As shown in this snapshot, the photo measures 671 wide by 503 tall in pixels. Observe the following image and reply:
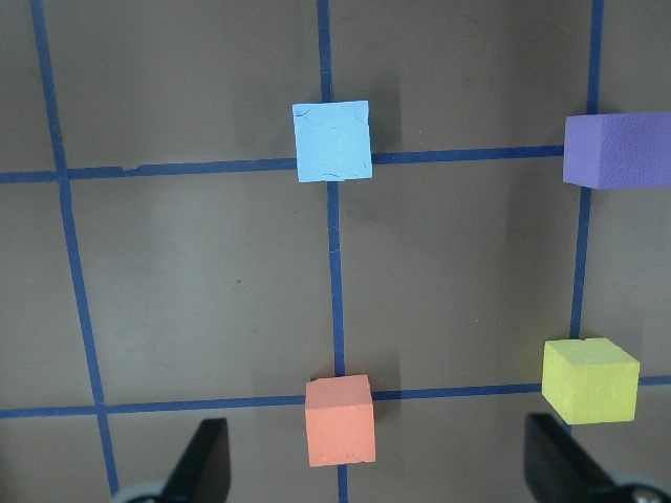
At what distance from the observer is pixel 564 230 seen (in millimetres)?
468

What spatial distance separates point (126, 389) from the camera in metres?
0.495

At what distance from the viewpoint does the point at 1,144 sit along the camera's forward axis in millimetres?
438

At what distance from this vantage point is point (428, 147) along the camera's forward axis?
0.447 meters

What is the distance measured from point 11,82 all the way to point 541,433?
0.493 metres

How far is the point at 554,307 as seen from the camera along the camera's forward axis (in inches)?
19.13

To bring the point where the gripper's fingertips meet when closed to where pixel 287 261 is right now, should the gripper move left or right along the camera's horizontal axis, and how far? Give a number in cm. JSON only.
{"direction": "left", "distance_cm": 6.0}

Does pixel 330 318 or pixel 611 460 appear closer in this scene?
pixel 330 318

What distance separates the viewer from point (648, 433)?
1.706 feet

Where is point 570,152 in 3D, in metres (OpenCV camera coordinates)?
(0.209, -0.089, 0.438)

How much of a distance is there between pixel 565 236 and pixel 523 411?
0.189 metres

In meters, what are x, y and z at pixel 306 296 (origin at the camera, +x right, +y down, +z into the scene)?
(-0.030, 0.044, 0.477)

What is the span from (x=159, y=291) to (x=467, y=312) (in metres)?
0.302

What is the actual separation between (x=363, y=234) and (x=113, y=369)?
0.285 meters

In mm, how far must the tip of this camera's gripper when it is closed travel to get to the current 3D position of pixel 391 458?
398

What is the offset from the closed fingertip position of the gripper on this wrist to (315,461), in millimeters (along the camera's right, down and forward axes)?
(-33, 137, 291)

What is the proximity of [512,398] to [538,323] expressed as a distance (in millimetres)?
85

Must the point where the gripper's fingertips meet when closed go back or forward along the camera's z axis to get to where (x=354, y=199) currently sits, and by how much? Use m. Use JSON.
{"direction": "forward", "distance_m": 0.297}

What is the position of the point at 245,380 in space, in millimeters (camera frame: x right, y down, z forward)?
(-93, 132, 496)

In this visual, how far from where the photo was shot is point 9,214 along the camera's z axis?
0.452 meters

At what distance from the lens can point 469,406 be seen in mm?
508

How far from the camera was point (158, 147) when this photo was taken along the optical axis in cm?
44.2

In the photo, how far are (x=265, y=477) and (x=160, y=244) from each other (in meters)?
0.271

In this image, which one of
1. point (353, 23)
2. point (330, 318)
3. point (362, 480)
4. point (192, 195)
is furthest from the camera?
point (362, 480)

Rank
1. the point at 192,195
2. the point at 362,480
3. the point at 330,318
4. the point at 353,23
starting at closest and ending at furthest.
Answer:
1. the point at 353,23
2. the point at 192,195
3. the point at 330,318
4. the point at 362,480

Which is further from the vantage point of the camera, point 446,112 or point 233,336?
point 233,336
